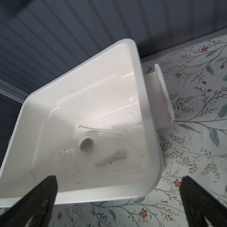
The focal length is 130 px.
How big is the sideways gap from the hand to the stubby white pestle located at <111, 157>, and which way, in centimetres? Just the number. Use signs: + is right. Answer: -1.8
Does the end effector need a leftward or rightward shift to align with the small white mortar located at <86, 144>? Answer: left
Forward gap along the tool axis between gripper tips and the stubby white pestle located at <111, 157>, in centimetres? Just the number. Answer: 19.5
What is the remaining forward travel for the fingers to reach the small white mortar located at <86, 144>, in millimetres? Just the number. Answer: 228
